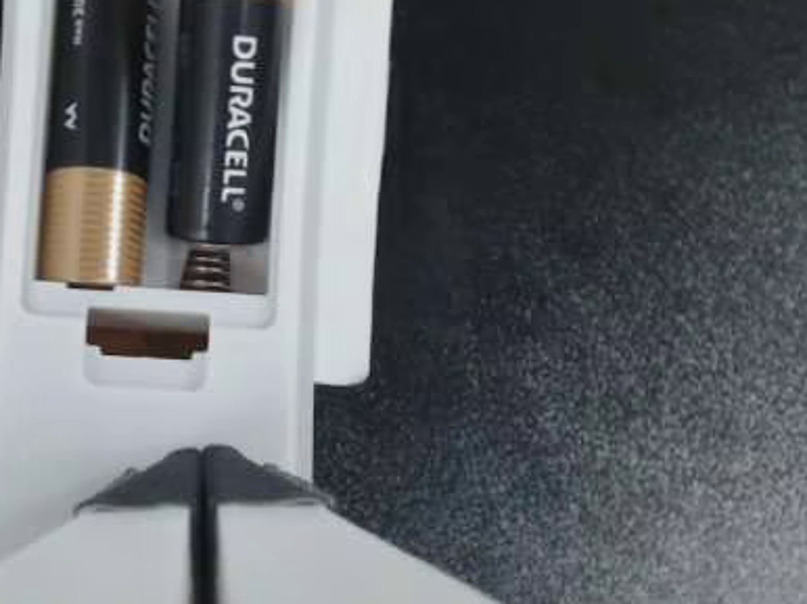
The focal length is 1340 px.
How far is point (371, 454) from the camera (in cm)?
19.7
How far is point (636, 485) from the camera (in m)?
0.197
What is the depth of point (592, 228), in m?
0.199
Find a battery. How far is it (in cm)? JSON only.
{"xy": [107, 3], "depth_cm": 17.8}
